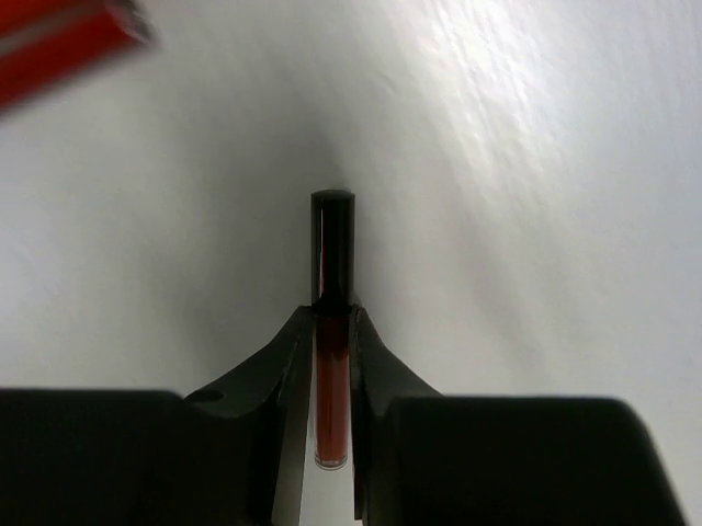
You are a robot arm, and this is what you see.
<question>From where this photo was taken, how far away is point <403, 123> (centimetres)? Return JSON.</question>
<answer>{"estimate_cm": 12.4}</answer>
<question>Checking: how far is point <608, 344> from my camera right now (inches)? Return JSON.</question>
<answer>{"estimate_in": 5.8}</answer>
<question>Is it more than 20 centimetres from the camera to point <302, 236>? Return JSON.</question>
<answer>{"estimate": false}</answer>
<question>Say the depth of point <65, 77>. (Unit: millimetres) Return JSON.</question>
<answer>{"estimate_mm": 115}</answer>
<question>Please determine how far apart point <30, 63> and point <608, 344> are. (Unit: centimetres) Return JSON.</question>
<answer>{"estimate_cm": 19.6}</answer>
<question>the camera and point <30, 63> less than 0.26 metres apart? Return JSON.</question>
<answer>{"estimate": true}</answer>
